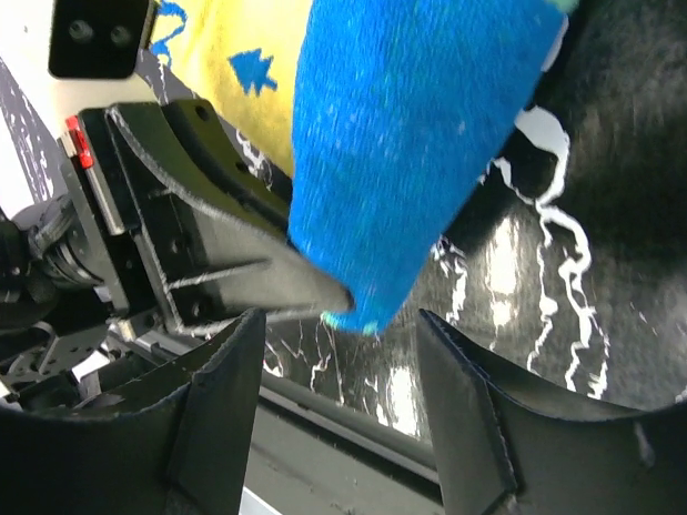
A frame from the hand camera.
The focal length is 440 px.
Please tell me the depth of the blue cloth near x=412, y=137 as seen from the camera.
about 0.130m
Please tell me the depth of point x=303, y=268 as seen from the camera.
about 0.165m
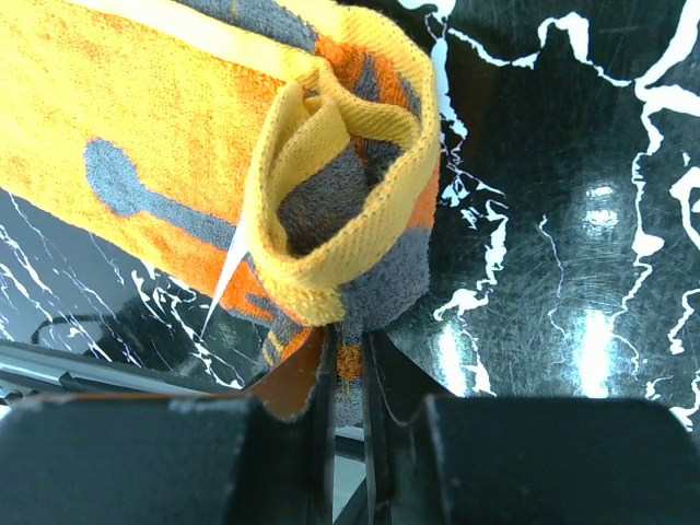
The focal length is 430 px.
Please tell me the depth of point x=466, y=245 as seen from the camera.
about 0.138m
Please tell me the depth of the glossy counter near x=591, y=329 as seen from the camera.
about 0.138m
